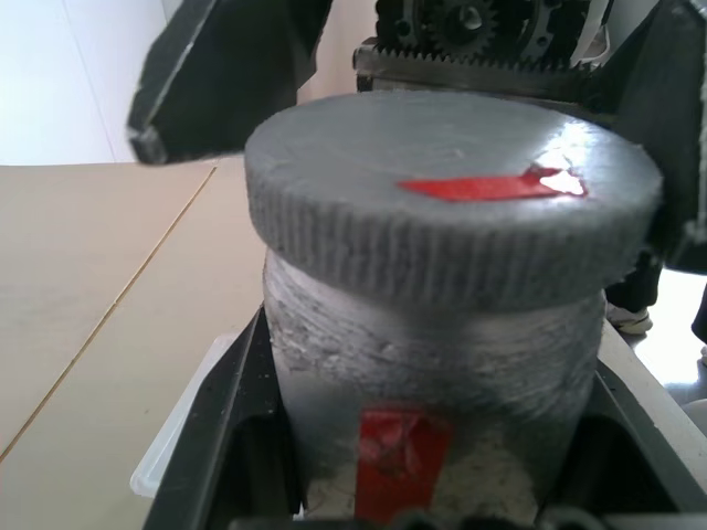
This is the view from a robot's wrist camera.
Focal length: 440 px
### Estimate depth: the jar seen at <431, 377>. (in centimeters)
Looks like 5.3 cm.

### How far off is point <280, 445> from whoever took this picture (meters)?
About 0.061 m.

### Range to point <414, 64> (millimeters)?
Close to 100 mm.

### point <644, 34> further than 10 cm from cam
No.

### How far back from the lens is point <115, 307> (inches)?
Approximately 14.2 in.

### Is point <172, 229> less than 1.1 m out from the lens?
Yes.

